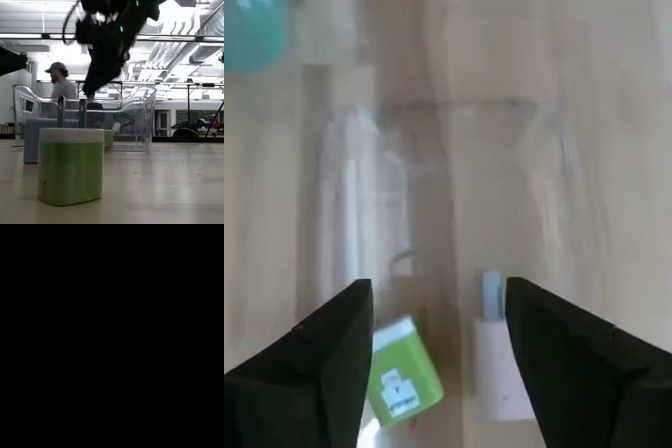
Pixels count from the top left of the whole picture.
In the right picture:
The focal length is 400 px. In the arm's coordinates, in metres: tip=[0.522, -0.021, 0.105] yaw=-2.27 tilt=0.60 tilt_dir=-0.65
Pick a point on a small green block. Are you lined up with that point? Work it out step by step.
Small green block: at (401, 371)
Spot straight below the gripper: (434, 307)
Error right in the image ~ -0.017 m
Error up in the image ~ -0.030 m
Image right, in the arm's axes = (cos(yaw), sin(yaw)) = (cos(-2.27), sin(-2.27)) = (-0.644, -0.765)
Image up, in the arm's axes = (-sin(yaw), cos(yaw)) = (0.765, -0.644)
Move = error right * image right + error up * image up = -0.017 * (-0.644, -0.765) + (-0.030) * (0.765, -0.644) = (-0.012, 0.032) m
Goal = tip + move = (0.522, -0.021) + (-0.012, 0.032) = (0.510, 0.011) m
Distance to move = sqrt((-0.012)**2 + 0.032**2) = 0.034 m
Lined up (within 0.02 m)? 0.034 >= 0.02, so no
